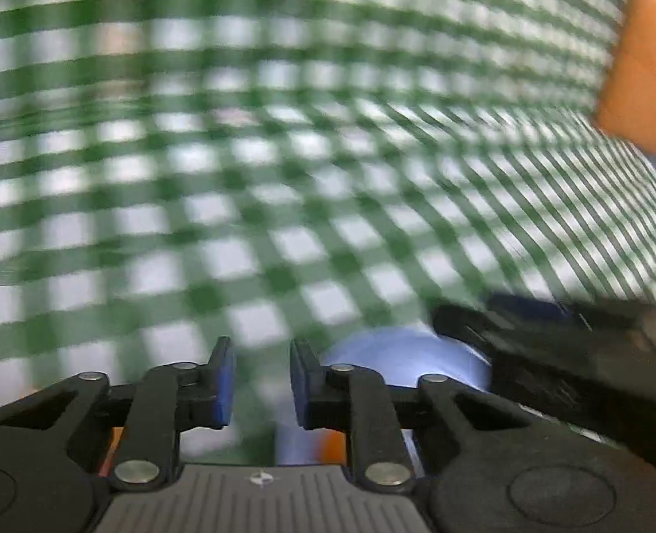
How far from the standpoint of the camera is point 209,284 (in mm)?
301

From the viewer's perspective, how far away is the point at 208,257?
12.36 inches

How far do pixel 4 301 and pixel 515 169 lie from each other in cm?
61.7

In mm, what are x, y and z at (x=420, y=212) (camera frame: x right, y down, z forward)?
(94, -54, 425)

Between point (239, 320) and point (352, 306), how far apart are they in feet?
0.291

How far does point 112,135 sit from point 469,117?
503 millimetres

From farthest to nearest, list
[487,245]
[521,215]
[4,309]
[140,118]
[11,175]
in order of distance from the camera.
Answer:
[521,215], [487,245], [140,118], [11,175], [4,309]

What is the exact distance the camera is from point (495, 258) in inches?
16.68

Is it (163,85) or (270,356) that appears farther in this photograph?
(163,85)

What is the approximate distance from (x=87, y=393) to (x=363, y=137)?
0.428m

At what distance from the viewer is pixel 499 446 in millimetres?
68

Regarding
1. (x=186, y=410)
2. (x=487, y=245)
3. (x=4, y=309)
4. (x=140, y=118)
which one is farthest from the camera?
(x=487, y=245)

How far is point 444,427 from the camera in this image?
3.18 inches

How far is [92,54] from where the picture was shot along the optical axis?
314 mm

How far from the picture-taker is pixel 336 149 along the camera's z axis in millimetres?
434

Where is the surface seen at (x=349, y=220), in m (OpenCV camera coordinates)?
(0.020, -0.041, 0.385)

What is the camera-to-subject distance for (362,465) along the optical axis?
0.066 metres

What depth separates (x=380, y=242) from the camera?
381 millimetres

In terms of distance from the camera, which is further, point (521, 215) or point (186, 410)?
point (521, 215)

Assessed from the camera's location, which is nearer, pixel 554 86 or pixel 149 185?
pixel 149 185

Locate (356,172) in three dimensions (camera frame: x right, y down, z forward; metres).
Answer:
(0.030, -0.094, 0.424)

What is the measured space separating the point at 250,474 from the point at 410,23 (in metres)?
0.547

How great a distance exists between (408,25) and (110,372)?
0.504 m
